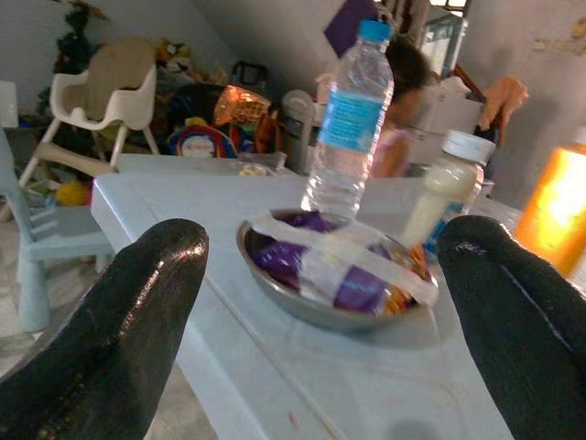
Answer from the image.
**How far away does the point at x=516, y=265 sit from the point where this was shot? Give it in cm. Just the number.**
7.3

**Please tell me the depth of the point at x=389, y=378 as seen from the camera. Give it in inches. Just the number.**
9.0

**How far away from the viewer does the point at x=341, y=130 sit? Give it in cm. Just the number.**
36.9

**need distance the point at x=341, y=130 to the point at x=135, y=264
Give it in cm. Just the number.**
32.1

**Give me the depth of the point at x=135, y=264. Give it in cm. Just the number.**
7.2

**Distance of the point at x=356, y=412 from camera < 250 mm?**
yes

